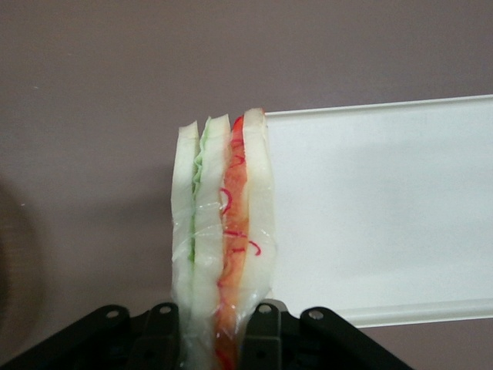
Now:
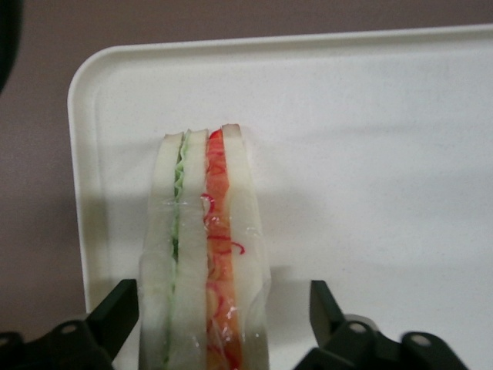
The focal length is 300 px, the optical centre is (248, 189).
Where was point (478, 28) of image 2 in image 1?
[440, 99]
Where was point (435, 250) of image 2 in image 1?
[420, 216]
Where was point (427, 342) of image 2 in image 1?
on the gripper
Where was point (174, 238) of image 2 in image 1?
moved
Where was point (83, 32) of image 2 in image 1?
[231, 102]
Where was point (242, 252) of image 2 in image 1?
moved
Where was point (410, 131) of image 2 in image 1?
[406, 152]
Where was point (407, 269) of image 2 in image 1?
[405, 226]
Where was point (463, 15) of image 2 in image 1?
[433, 90]
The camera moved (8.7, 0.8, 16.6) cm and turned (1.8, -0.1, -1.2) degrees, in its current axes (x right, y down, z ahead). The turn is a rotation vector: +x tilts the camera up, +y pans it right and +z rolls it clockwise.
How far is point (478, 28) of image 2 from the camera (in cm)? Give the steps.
In image 1: (440, 99)
Lens distortion: small
Without the rotation = (440, 99) rotated by (-1.8, 0.1, 1.2) degrees = (441, 113)
Parallax in y = 113 - 28 = 85 px
Pixels from centre = 113 - 189 = -76 px
Depth = (focal length * move down - pixels from centre * move ahead) / parallax = (300 * 0.8 - (-76) * 16.6) / 85 = (240 - (-1261.6)) / 85 = 1501.6 / 85 = 17.7 cm
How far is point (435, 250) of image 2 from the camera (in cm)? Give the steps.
In image 1: (420, 216)
Lens distortion: small
Without the rotation = (420, 216) rotated by (-1.8, 0.1, 1.2) degrees = (421, 229)
Parallax in y = 229 - 250 = -21 px
Pixels from centre = 229 - 189 = 40 px
Depth = (focal length * move down - pixels from centre * move ahead) / parallax = (300 * 0.8 - 40 * 16.6) / (-21) = (240 - 664) / (-21) = -424 / (-21) = 20.2 cm
